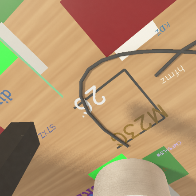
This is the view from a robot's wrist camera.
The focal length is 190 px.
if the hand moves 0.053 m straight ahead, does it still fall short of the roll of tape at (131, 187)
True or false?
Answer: false
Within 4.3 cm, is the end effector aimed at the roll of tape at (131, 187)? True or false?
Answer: false
